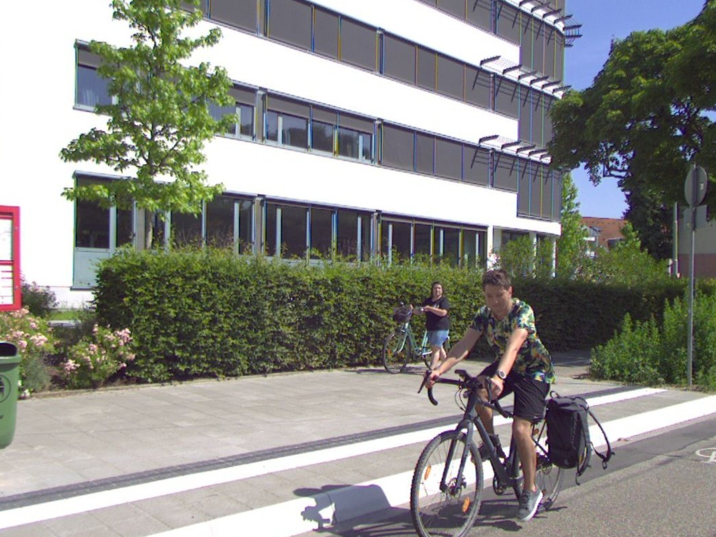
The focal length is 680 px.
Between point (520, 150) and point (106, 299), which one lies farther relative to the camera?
point (520, 150)

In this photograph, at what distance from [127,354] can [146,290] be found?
892mm

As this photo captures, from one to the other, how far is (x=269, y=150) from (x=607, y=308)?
10469 mm

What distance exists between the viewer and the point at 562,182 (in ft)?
129

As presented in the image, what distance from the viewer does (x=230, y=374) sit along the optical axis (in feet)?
33.3

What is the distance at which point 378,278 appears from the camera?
39.4ft

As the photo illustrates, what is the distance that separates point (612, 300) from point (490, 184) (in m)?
11.1

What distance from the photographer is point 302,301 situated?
11.1 meters

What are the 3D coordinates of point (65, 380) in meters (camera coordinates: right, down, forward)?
(-3.79, 1.40, 8.53)

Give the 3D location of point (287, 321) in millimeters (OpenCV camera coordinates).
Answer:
(-1138, 816, 10863)

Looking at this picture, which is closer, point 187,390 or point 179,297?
point 187,390

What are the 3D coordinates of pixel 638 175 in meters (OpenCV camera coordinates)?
(8.40, -2.69, 21.55)

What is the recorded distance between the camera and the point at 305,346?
11.3 m

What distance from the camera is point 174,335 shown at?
9.44m

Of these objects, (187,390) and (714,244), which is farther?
(714,244)

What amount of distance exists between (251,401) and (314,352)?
3.84 meters

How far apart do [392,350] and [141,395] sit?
14.7ft

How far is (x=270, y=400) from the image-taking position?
824 cm

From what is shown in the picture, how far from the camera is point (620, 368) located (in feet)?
38.5

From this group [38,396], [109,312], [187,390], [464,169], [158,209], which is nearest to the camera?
[38,396]

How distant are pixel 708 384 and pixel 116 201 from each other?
31.6 ft

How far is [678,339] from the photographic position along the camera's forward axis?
39.4 ft

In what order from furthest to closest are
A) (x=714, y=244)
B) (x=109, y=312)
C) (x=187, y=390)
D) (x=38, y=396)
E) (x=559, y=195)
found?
(x=714, y=244), (x=559, y=195), (x=109, y=312), (x=187, y=390), (x=38, y=396)
